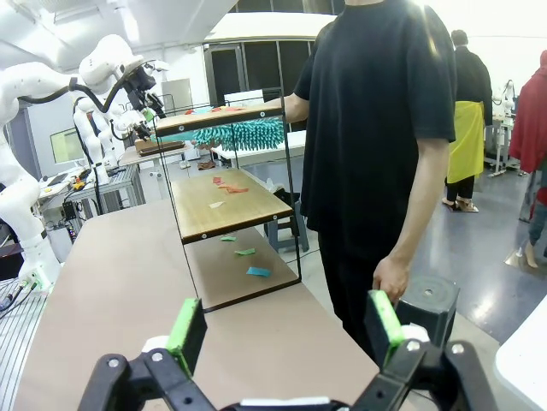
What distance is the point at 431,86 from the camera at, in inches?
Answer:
18.6
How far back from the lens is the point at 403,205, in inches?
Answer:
24.9
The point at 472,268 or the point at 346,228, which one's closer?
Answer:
point at 346,228
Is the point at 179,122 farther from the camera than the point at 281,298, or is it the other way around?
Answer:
point at 281,298
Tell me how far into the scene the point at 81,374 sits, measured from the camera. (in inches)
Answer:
15.9
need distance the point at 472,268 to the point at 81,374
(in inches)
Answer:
83.2
